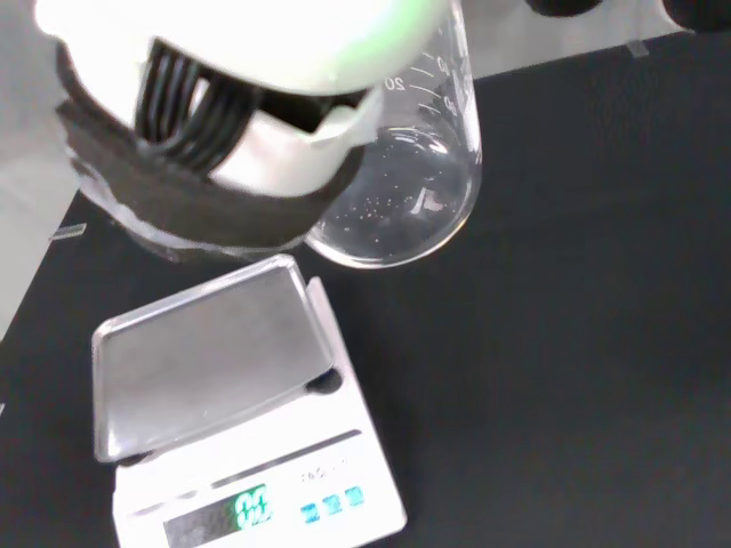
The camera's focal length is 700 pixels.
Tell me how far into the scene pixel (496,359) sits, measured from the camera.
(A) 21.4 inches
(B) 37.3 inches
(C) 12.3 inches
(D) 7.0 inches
A
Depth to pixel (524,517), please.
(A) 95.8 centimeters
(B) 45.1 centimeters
B
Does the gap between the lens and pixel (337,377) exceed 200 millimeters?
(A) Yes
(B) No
A
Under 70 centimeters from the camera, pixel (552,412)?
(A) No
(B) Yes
B
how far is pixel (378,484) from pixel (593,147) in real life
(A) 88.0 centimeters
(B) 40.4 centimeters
B
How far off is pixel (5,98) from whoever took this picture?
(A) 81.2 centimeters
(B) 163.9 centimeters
A
